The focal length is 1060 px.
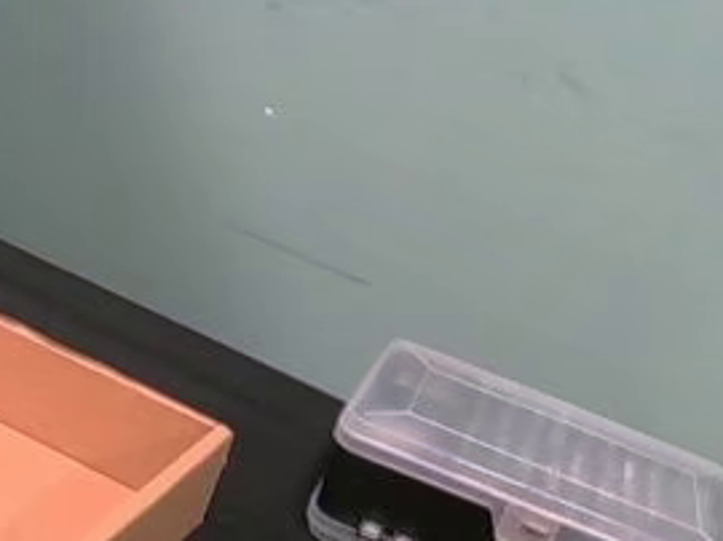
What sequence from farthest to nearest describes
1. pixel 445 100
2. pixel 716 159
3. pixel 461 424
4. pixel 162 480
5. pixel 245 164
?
pixel 245 164, pixel 445 100, pixel 716 159, pixel 461 424, pixel 162 480

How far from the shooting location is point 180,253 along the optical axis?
2.657 ft

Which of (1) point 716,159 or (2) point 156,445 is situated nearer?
(2) point 156,445

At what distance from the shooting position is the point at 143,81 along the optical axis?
0.784 meters

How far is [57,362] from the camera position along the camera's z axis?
0.373m

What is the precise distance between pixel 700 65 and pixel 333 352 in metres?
0.319

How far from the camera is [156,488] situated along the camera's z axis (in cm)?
31.1

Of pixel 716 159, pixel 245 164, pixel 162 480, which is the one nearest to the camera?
pixel 162 480

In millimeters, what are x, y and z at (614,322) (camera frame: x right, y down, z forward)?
(169, 36, 708)

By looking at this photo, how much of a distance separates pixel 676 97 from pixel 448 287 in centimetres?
19.4

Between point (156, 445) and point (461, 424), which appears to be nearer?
point (156, 445)

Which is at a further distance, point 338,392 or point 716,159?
point 338,392

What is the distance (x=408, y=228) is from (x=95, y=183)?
0.825ft

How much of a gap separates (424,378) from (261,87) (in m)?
0.383

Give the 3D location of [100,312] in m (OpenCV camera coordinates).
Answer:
(-0.120, 0.020, 0.487)

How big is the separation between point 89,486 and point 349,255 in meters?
0.413

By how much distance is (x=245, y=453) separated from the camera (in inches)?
16.63

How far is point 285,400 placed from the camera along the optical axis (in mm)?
471

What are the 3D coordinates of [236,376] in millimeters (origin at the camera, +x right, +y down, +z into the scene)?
(-56, 48, 477)

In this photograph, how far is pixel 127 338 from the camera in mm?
474

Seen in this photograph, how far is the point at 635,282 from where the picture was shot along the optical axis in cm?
69.7

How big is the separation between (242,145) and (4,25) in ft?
0.689

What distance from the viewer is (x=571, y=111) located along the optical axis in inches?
27.01
